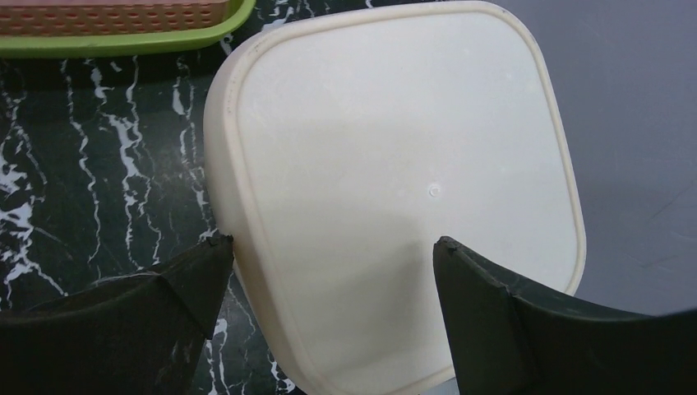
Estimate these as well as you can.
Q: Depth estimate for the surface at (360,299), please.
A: It's roughly 6.0 in from the lens.
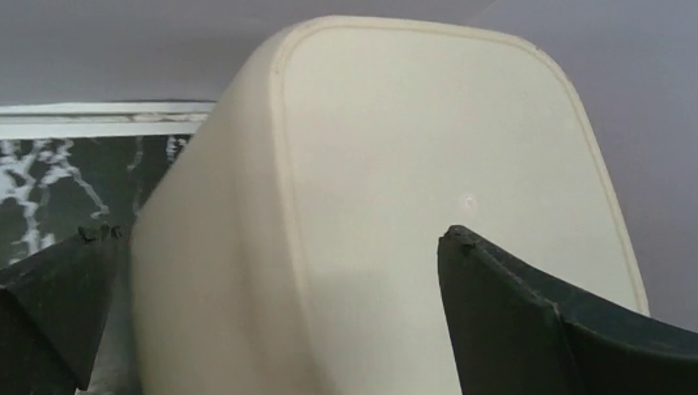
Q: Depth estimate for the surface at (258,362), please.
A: It's roughly 8.4 in from the lens.
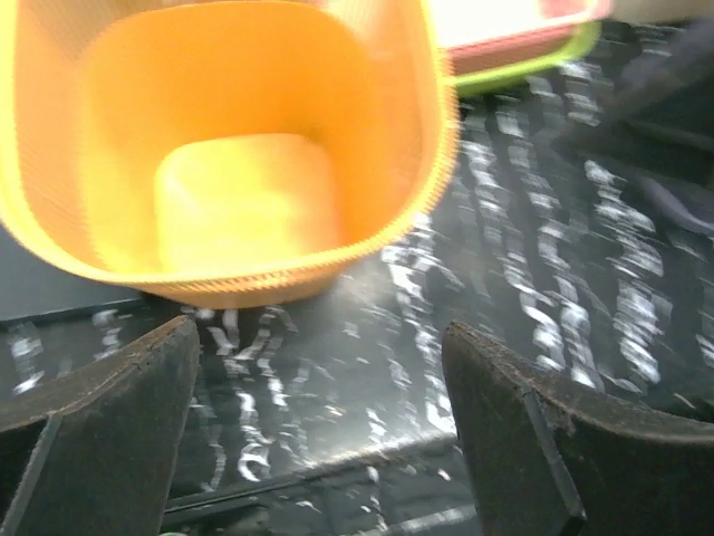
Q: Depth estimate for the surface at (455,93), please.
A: It's roughly 22.5 in from the lens.
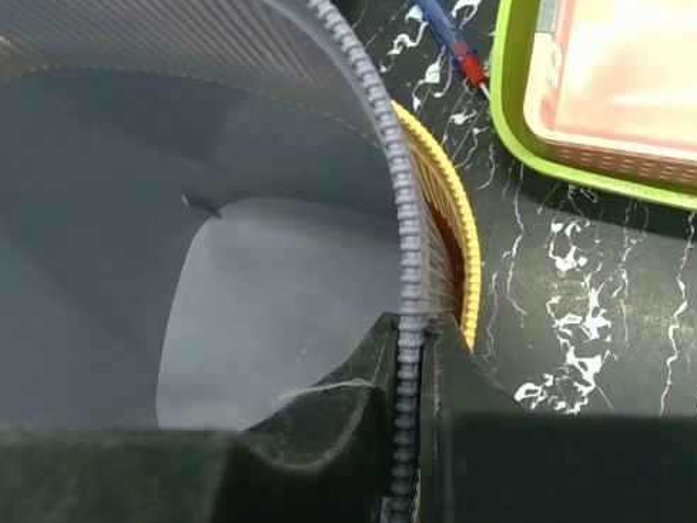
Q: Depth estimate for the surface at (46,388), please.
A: It's roughly 11.4 in from the lens.
